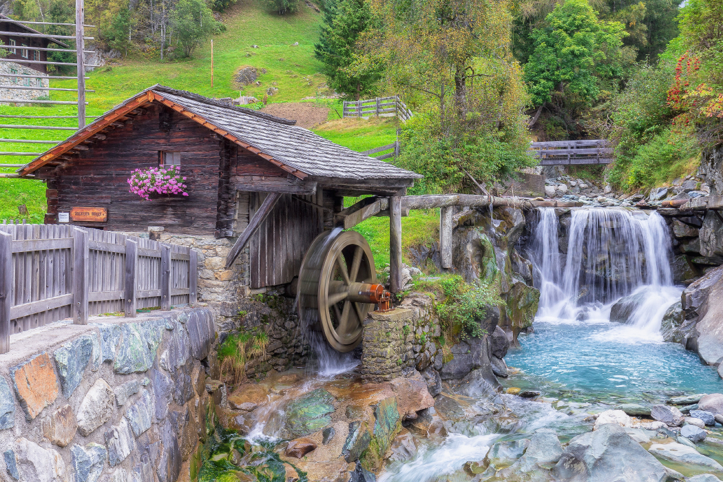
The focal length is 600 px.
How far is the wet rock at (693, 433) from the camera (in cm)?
761.3
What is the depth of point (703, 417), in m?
8.133
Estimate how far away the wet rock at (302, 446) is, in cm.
646.5
